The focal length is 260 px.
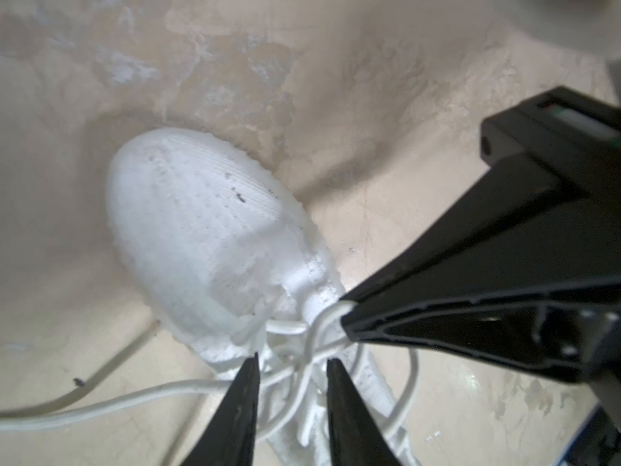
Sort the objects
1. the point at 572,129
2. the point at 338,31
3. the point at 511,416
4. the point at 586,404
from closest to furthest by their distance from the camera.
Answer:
1. the point at 572,129
2. the point at 338,31
3. the point at 511,416
4. the point at 586,404

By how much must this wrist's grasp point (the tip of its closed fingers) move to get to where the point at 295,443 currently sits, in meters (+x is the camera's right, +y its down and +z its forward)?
(0.000, 0.044, 0.029)

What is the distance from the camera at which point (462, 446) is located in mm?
242

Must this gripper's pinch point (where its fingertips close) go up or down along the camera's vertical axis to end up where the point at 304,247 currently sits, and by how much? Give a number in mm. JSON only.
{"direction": "up", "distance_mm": 41}

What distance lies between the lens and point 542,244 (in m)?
0.071

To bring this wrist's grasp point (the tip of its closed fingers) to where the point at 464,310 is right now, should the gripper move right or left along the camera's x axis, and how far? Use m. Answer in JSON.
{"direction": "right", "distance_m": 0.053}

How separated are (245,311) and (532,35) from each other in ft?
1.042

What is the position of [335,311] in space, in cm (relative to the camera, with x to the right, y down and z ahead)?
(0.9, 2.9, 10.4)

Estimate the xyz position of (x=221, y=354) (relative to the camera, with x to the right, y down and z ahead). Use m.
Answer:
(-0.041, 0.051, 0.116)

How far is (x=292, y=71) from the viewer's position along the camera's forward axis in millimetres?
158

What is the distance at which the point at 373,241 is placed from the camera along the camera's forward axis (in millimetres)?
191

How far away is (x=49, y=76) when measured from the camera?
11.4cm

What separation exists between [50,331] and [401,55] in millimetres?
263

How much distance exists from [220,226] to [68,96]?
0.095 metres

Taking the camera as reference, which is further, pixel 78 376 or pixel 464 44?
pixel 464 44

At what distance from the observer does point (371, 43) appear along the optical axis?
0.581 ft

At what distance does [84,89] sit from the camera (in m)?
0.119

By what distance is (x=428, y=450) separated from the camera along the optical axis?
22.8 cm

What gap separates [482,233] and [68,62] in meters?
0.190

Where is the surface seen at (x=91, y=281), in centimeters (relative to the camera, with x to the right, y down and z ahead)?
(-11.3, 2.3, 12.7)

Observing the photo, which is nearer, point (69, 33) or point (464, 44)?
point (69, 33)

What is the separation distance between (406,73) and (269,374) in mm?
201

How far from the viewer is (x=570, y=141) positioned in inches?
3.27

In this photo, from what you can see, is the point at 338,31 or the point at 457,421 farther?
the point at 457,421

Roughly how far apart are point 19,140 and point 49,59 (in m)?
0.039

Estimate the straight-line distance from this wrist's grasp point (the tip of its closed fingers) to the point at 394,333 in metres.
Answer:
0.042

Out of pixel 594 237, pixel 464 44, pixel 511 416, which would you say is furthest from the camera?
pixel 511 416
